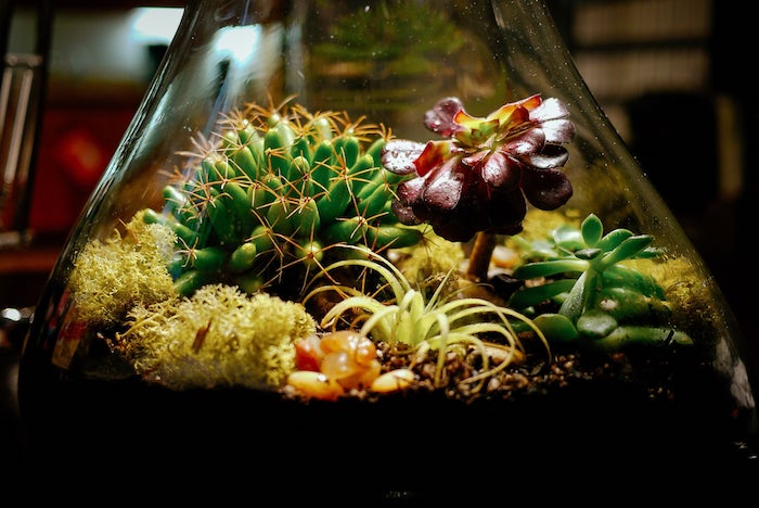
Q: wondering how long the green moss clump located at (216, 339) is
1) 5.9 centimeters
2) 3.7 centimeters
A: 1
Q: Do you know how wide the succulent rosette located at (484, 168) is?
1) 34.3 centimeters
2) 10.4 centimeters
3) 18.8 centimeters
4) 5.7 centimeters
A: 4
Q: What is the direct line distance between the green leaf located at (550, 268) and the succulent rosette located at (484, 168)?
1) 8.5 centimeters
2) 4.5 centimeters
A: 2
Q: How long does the air plant located at (425, 318) measure from end to end?
1) 3.8 centimeters
2) 28.8 centimeters
3) 7.4 centimeters
4) 14.6 centimeters
A: 3
Q: What depth does the camera see the green moss clump located at (216, 339) at?
1) 74.7 centimeters
2) 38.2 centimeters
3) 146.3 centimeters
A: 2
